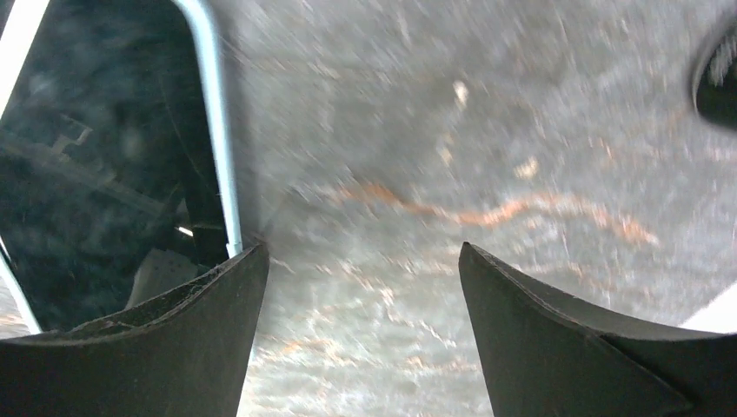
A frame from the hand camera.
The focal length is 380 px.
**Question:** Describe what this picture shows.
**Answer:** Two black gripper fingers reach over a grey stone-patterned surface with an orange vein, with a glossy dark rectangular device with a pale rim on the left and part of a black object at the upper right.

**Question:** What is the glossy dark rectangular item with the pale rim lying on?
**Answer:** a grey stone-patterned surface

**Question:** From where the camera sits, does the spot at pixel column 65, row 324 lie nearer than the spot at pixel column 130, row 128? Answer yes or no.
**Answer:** no

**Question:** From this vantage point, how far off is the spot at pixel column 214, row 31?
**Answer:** 0.112 m

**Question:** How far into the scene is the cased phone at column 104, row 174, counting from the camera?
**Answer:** 0.125 m

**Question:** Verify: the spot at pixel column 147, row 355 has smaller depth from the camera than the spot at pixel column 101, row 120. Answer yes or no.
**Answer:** yes

